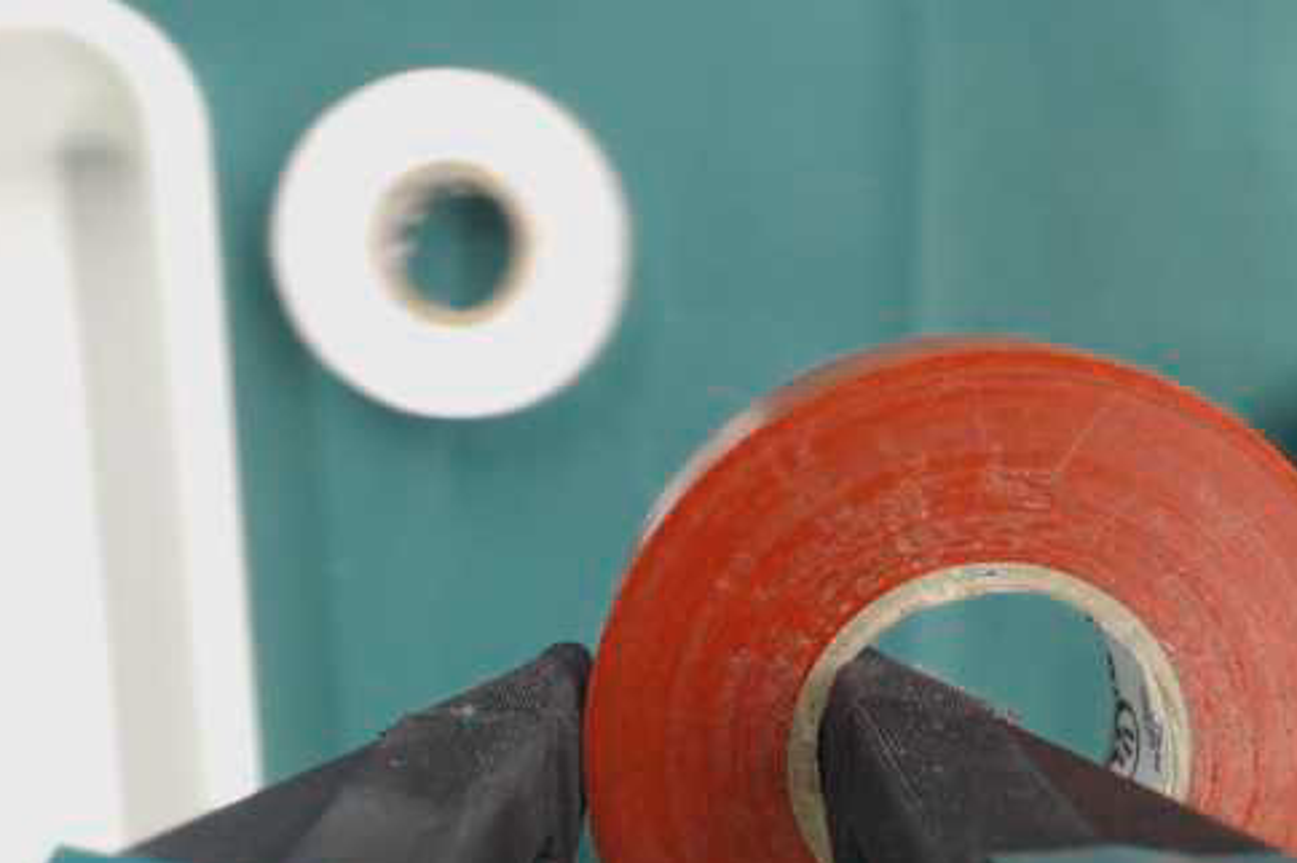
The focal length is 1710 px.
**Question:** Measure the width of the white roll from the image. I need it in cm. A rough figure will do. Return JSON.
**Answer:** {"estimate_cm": 8}

